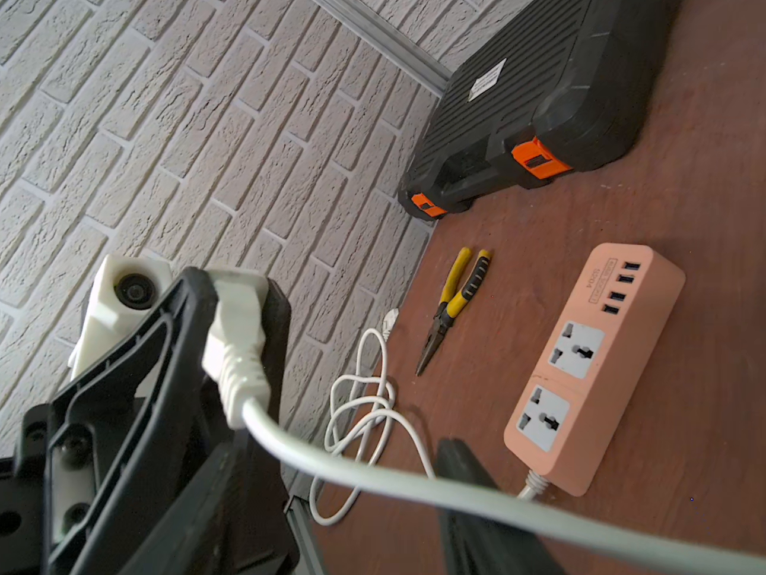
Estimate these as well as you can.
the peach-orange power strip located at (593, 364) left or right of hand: right
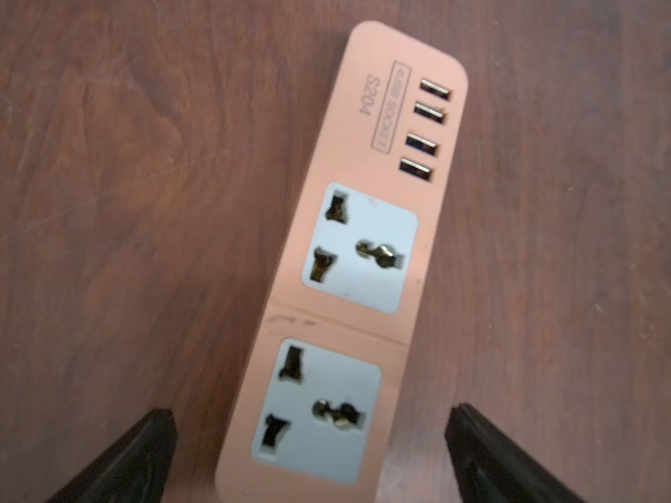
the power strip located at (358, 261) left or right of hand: right
